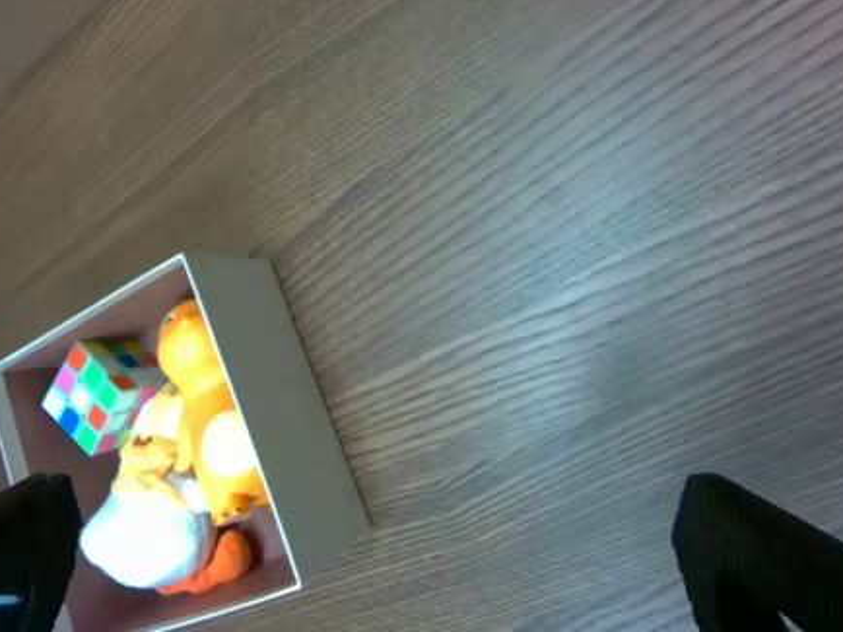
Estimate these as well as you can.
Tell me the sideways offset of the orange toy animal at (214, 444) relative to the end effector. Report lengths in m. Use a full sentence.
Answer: Lining my fingers up with the orange toy animal at (214, 444) takes a sideways move of 0.091 metres to the left.
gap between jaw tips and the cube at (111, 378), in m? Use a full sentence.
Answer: Measured at the fingertips, my distance to the cube at (111, 378) is 0.374 metres.
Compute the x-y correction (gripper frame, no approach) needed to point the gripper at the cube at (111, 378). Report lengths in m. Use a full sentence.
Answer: It's 0.175 metres to the left and 0.166 metres down in the gripper's frame.
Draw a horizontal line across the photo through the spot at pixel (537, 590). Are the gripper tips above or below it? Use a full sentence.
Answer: In the photo, the gripper tips are above the spot at pixel (537, 590).
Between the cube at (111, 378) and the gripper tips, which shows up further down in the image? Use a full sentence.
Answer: The gripper tips are further down in the image.
